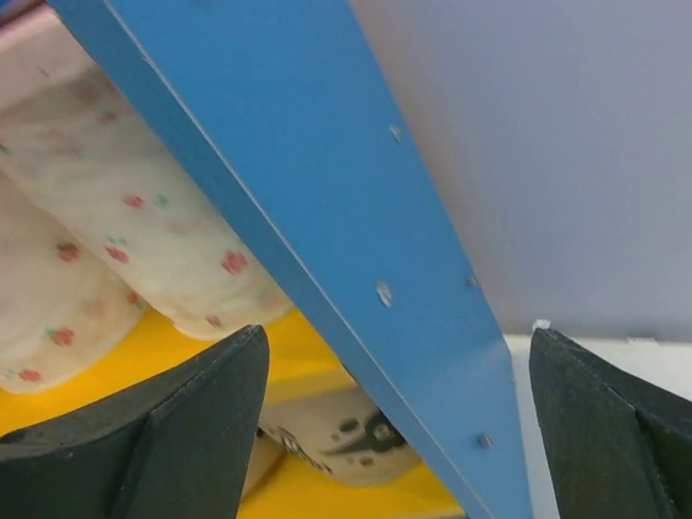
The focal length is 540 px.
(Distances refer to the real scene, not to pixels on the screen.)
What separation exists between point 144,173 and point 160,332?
0.105 meters

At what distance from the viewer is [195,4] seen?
0.141m

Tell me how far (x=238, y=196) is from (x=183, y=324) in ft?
0.357

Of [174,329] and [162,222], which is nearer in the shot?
[162,222]

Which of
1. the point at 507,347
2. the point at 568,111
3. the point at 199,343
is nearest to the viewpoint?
the point at 199,343

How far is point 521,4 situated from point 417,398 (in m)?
0.222

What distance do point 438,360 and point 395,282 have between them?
0.185 feet

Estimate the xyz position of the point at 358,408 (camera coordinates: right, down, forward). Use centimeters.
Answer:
(0.6, 7.1, 25.3)

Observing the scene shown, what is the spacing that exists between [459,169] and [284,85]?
0.236 metres

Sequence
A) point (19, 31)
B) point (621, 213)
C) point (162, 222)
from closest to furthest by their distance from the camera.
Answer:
point (19, 31), point (162, 222), point (621, 213)

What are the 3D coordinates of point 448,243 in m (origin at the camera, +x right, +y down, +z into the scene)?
(0.071, -0.011, 0.364)

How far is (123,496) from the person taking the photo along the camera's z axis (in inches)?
3.02

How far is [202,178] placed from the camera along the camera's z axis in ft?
0.451

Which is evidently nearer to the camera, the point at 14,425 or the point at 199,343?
the point at 199,343

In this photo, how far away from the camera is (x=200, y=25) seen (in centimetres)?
14.1

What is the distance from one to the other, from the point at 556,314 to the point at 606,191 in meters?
0.150

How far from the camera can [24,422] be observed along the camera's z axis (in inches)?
10.23

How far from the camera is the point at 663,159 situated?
317 millimetres

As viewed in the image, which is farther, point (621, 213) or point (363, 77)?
point (621, 213)

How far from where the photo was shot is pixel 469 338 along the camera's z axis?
1.122 feet

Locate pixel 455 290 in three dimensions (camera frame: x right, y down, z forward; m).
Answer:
(0.072, 0.020, 0.344)

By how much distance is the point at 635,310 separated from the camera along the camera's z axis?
0.420 meters

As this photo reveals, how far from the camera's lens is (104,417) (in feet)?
0.289
